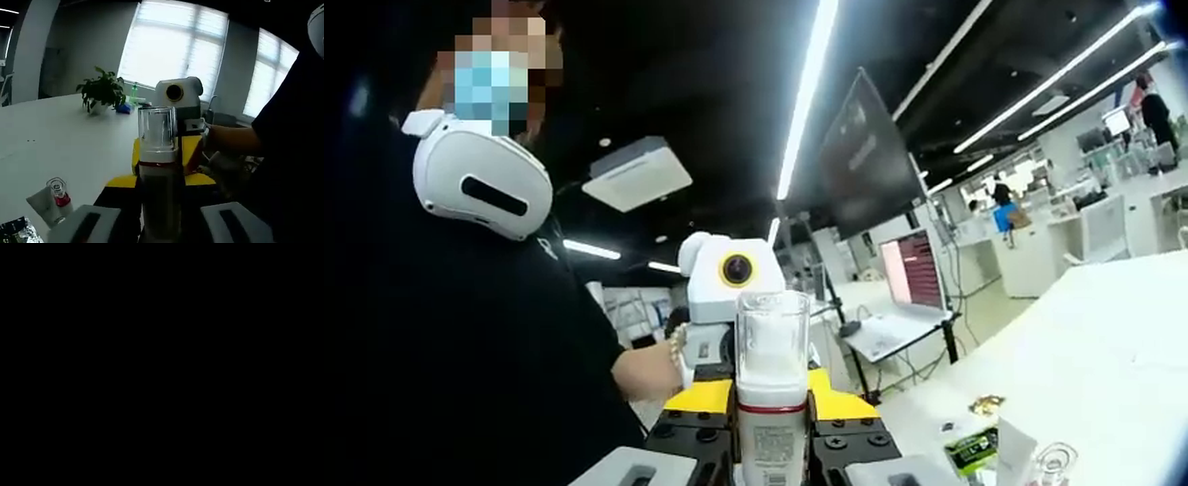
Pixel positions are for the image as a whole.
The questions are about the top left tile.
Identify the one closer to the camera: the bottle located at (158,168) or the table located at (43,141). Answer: the bottle
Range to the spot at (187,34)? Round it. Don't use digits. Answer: two hundred eleven centimetres
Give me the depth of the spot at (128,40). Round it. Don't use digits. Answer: two hundred thirty centimetres
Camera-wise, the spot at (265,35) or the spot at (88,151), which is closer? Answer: the spot at (88,151)
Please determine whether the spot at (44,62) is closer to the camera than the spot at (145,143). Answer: no
